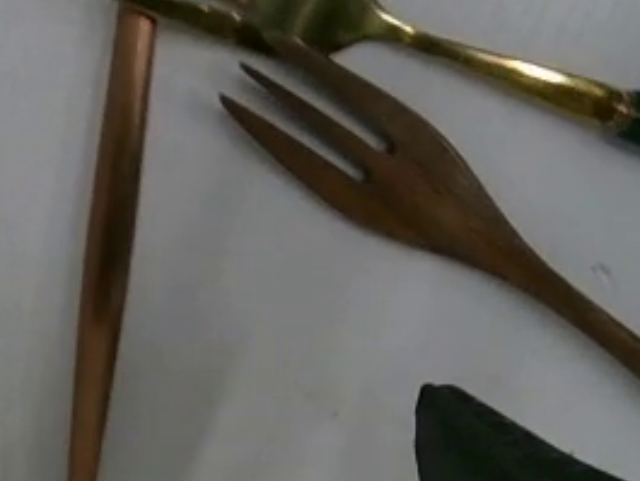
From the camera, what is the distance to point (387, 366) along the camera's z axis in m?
0.20

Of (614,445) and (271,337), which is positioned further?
(614,445)

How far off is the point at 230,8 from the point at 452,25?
0.04 meters

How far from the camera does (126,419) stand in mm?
194

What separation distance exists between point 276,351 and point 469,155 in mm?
55

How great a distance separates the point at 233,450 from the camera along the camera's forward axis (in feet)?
0.66

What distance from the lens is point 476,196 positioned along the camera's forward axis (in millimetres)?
192

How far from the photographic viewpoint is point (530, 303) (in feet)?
0.67

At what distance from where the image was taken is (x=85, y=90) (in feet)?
0.57

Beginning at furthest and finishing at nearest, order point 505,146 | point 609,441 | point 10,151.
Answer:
1. point 609,441
2. point 505,146
3. point 10,151

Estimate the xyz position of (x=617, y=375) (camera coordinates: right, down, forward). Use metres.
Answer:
(0.065, 0.030, 0.215)

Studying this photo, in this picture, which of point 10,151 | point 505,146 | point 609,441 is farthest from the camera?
point 609,441

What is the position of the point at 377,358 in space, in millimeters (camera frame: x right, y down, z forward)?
(12, 25, 202)

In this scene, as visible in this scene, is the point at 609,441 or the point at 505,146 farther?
the point at 609,441

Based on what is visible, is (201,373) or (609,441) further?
(609,441)

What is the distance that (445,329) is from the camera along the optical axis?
7.98 inches

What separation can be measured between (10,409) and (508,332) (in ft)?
0.35

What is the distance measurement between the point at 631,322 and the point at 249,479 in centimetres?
8.9

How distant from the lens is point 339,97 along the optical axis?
181mm

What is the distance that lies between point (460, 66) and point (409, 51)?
10 millimetres

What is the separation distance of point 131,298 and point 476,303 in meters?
0.07

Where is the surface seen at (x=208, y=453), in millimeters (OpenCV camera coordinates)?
(-24, 46, 200)

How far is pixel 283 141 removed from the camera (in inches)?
7.10
